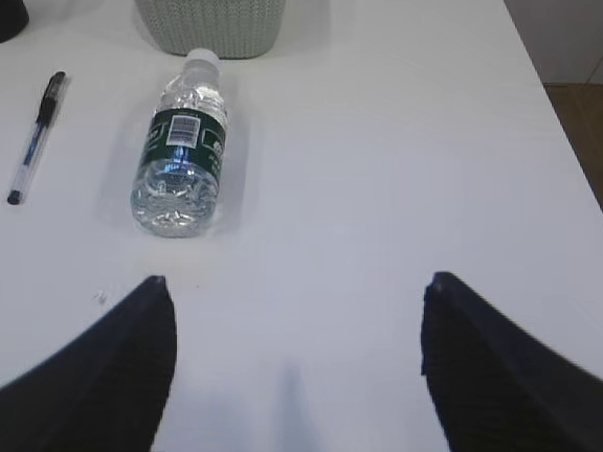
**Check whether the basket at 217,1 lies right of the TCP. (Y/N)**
N

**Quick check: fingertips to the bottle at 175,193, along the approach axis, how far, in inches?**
Around 8.7 in

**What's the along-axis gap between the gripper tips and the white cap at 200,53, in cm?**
Around 36.9 cm

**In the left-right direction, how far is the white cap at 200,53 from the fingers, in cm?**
7.9 cm to the left

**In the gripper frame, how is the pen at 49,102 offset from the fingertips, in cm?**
21.5 cm to the left, 5.4 cm down, 36.0 cm forward

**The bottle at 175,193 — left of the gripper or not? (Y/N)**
Y

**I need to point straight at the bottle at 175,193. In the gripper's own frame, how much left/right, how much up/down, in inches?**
3.1 in to the left, 3.2 in down

